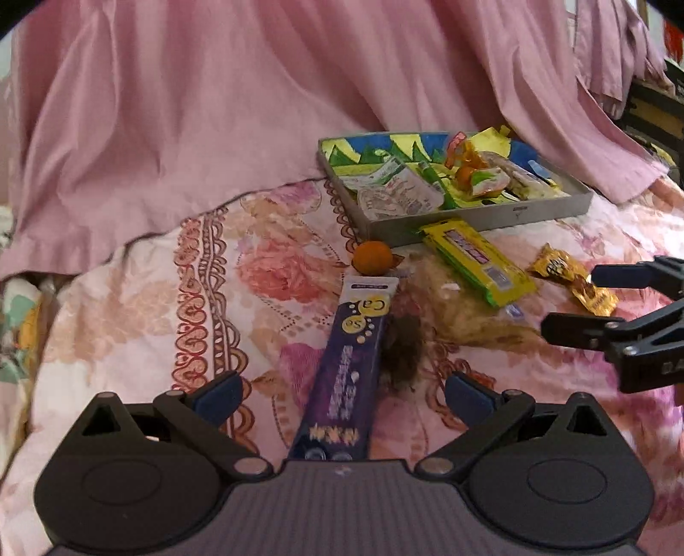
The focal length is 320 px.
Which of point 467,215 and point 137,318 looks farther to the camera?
point 467,215

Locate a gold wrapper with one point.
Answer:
(573, 278)

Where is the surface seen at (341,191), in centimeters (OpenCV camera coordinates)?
(-0.4, -11.9, 34.5)

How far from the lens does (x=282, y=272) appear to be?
0.902ft

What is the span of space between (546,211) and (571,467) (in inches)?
14.33

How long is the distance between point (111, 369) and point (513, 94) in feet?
2.17

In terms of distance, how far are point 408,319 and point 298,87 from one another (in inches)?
18.14

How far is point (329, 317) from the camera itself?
0.24 meters

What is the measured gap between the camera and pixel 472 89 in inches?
18.34

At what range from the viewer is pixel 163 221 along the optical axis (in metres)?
0.33

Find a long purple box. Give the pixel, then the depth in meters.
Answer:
(346, 364), 0.192 meters

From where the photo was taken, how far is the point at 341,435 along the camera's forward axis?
158mm

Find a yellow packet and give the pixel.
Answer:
(477, 261)

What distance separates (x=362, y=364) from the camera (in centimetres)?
19.1

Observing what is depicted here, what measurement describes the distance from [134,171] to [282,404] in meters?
0.41

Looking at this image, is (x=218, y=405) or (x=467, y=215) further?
(x=467, y=215)

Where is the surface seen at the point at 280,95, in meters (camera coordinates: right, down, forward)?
(-0.109, -0.340, 0.447)

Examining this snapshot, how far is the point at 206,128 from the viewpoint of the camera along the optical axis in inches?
16.21

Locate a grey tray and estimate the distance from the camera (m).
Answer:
(505, 217), 0.307 m

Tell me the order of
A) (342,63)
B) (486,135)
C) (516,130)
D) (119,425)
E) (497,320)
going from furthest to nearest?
(486,135)
(516,130)
(342,63)
(497,320)
(119,425)

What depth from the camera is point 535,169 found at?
41.0 cm
